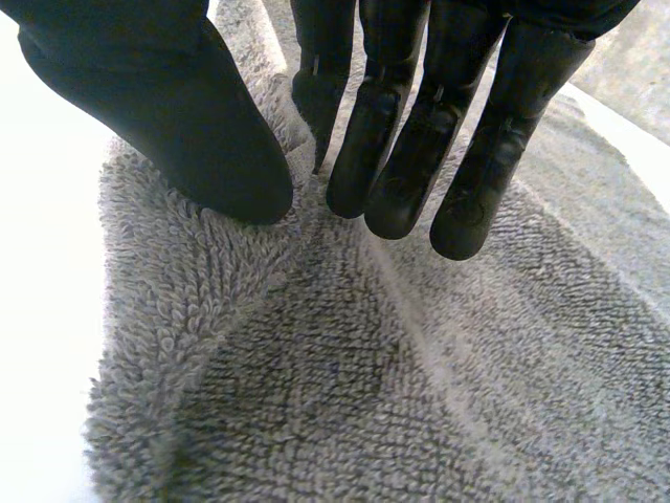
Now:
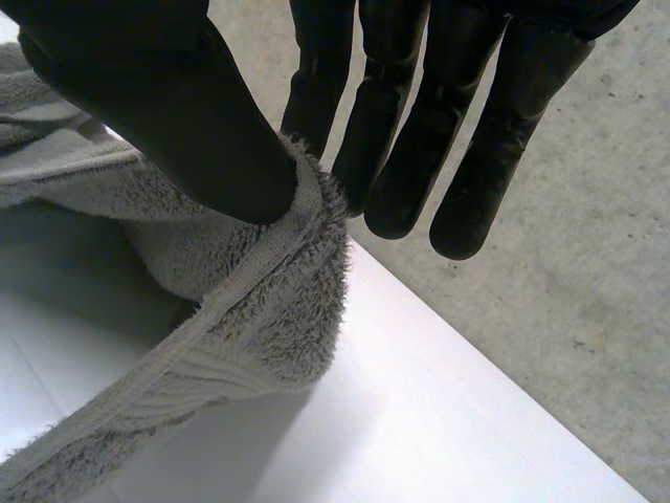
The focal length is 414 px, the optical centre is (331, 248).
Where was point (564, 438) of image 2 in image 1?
out of view
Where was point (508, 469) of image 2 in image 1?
out of view
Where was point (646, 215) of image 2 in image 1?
out of view
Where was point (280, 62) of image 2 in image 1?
out of view
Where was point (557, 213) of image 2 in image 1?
out of view
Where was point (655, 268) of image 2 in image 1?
out of view
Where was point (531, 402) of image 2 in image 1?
out of view
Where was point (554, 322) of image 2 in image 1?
out of view
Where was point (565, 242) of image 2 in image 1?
out of view
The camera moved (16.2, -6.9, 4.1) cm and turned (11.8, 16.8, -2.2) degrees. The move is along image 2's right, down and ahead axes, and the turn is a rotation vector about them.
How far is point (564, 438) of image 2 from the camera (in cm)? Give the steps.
Match in image 1: out of view, so can't triangulate
Estimated depth ≈ 57.3 cm
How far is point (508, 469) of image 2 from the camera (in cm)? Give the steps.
Match in image 1: out of view, so can't triangulate
Estimated depth ≈ 47.1 cm
